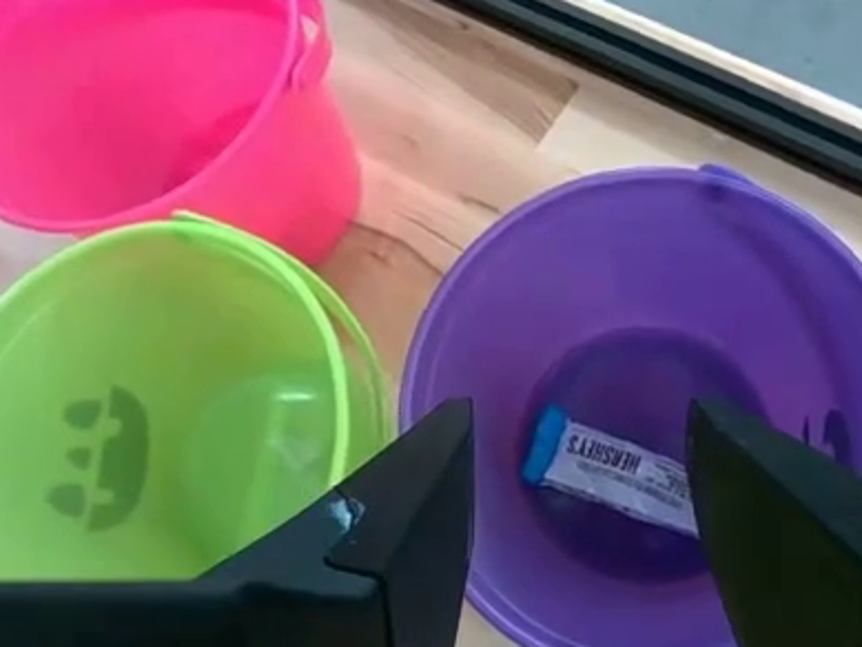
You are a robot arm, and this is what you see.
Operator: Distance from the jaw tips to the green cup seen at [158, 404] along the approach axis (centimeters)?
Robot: 18.9 cm
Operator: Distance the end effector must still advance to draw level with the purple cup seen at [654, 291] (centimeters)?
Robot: 18.5 cm
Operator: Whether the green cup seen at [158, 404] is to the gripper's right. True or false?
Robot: false
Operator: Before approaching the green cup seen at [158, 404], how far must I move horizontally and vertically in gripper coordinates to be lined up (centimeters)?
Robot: 17.6 cm to the left, 9.4 cm down
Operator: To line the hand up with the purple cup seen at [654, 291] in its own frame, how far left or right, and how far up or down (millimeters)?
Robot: 40 mm to the right, 40 mm down
